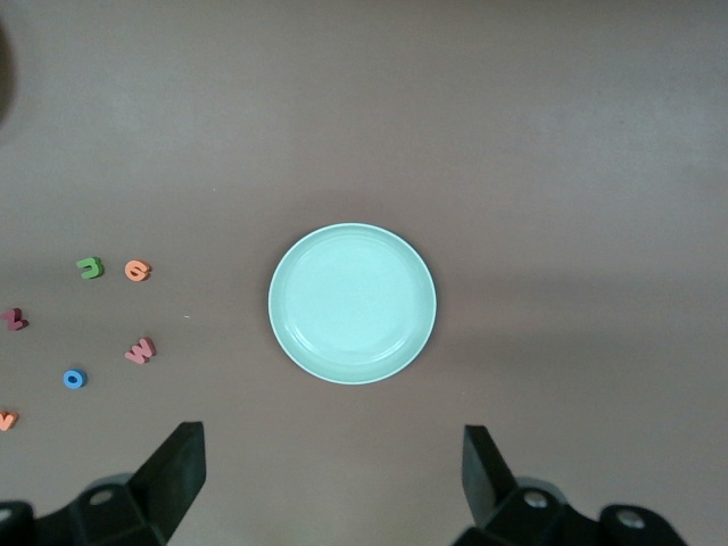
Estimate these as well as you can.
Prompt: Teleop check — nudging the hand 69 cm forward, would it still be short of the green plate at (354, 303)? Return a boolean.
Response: false

